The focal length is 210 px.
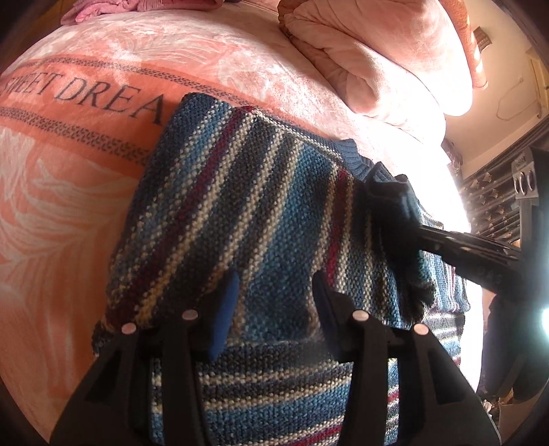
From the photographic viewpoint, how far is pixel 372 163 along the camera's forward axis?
0.26 m

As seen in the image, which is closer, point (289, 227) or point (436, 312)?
point (289, 227)

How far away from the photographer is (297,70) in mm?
303

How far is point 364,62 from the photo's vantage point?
0.27 m

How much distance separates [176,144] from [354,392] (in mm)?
153

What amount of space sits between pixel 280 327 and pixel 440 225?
1.270 feet

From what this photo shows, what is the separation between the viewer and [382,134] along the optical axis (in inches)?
14.67

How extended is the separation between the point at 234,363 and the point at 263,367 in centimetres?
1.8

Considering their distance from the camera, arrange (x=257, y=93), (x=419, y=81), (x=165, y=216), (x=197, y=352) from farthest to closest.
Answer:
(x=419, y=81), (x=257, y=93), (x=165, y=216), (x=197, y=352)

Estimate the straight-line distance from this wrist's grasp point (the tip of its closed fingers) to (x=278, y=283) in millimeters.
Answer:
8

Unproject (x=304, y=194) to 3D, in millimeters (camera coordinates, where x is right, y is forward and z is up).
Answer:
(22, 157, 24)

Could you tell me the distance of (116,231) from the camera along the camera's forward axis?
0.346 feet

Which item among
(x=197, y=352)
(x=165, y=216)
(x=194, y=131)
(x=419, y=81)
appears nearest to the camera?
(x=197, y=352)

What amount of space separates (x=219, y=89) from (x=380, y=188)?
0.20 metres

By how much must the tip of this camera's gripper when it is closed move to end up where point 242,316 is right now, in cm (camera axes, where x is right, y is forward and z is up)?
(-1.8, -2.2, -1.5)

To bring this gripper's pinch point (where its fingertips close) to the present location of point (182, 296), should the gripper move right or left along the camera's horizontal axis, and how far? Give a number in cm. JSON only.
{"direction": "left", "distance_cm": 4.6}

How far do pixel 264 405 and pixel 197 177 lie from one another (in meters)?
0.15

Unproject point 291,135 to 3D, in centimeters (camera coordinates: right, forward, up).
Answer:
(1.4, 17.0, 7.8)

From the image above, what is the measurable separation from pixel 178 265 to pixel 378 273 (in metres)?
0.15

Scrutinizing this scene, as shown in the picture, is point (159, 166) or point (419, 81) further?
point (419, 81)

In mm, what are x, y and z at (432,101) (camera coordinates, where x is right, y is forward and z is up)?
(444, 389, 350)

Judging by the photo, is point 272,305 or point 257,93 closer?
point 272,305

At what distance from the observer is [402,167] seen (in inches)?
14.10

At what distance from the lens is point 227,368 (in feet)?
0.32

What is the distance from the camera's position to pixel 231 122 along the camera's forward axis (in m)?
0.15

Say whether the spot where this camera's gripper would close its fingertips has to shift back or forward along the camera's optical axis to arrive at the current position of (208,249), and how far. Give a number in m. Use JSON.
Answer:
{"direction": "back", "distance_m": 0.020}

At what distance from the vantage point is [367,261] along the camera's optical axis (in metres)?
0.16
